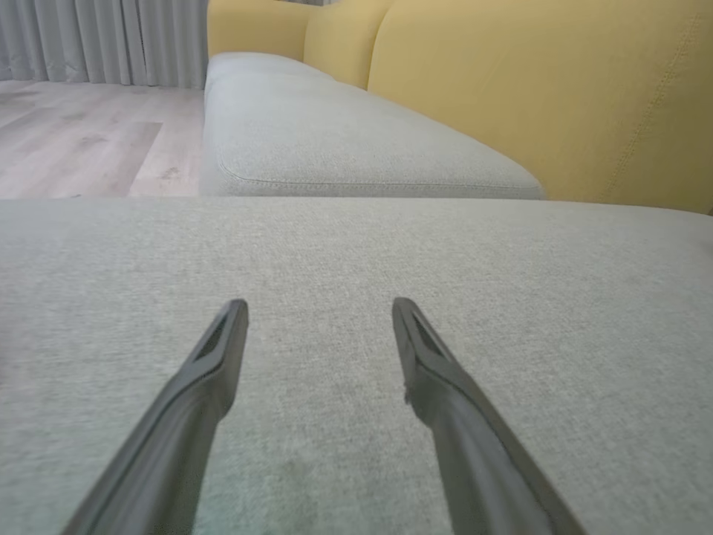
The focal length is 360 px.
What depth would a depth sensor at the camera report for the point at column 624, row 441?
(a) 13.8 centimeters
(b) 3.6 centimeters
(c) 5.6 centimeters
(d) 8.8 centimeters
a
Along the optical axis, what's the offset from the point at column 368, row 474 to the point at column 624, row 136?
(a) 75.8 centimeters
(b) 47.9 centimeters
b
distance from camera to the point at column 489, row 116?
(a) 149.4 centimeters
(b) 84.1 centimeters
b
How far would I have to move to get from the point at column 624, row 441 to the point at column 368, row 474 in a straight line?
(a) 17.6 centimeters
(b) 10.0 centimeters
b
